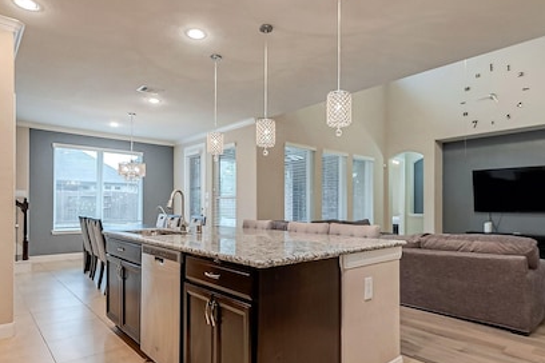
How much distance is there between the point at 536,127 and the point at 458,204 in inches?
79.7

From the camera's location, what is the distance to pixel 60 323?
3151 mm

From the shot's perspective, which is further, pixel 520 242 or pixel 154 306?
pixel 520 242

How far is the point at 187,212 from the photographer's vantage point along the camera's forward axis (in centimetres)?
807

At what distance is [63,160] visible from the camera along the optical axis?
6.79 meters

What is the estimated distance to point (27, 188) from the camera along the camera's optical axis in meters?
6.24

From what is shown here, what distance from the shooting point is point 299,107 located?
5.45 metres

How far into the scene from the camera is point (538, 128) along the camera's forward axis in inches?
249

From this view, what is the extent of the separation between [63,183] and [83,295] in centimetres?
342

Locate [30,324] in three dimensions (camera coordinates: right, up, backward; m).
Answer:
(-2.20, -1.31, -3.10)

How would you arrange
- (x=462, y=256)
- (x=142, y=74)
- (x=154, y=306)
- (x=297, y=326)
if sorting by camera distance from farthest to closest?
(x=142, y=74) > (x=462, y=256) > (x=154, y=306) > (x=297, y=326)

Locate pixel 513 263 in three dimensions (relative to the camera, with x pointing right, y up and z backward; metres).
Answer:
(2.04, -0.70, -2.89)

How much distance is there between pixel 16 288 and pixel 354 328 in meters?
4.50

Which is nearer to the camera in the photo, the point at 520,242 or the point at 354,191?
the point at 520,242

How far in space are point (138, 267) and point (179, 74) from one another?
95.1 inches

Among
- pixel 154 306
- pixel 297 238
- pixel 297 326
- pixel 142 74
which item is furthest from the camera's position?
pixel 142 74

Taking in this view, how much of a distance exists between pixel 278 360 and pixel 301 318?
0.73 feet

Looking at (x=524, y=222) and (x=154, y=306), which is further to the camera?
(x=524, y=222)

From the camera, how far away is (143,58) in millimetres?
3591

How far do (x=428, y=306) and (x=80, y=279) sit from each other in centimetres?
464

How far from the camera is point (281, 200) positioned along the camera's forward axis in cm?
623

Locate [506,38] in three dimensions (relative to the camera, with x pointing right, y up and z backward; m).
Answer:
(2.04, 1.24, -3.10)

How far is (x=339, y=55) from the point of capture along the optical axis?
3467mm
